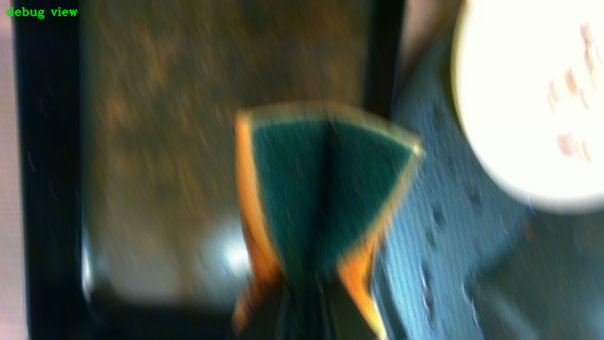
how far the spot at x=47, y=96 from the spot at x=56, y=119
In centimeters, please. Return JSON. {"estimate_cm": 1.3}
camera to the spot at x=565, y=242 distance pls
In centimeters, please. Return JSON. {"estimate_cm": 21.8}
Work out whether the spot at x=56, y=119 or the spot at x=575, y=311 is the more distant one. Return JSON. {"estimate": "spot at x=575, y=311"}
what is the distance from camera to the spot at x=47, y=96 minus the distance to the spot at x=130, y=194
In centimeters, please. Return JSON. {"estimate_cm": -3.4}
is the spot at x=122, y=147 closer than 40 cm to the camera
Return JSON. {"estimate": true}
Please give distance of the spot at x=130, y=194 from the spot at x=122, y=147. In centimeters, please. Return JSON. {"estimate_cm": 2.9}
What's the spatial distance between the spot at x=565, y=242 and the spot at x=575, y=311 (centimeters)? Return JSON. {"estimate_cm": 5.5}
